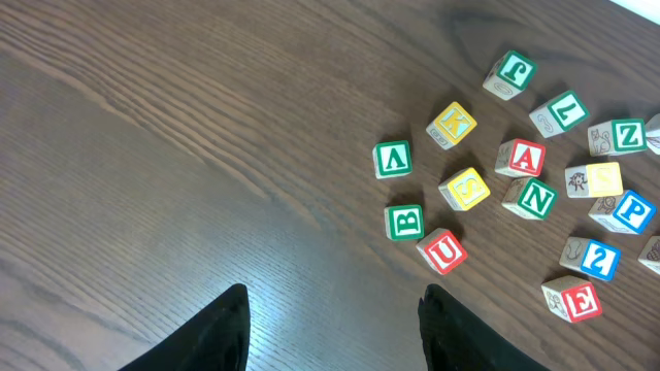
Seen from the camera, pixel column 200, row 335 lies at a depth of 6.6 cm.
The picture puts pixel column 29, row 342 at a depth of 33.5 cm.
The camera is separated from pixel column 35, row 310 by 33.7 cm.
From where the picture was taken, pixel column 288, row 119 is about 34.3 cm away.
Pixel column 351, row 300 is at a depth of 33.0 cm.
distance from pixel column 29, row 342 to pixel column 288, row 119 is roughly 34.5 cm
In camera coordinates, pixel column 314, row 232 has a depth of 33.5 cm.
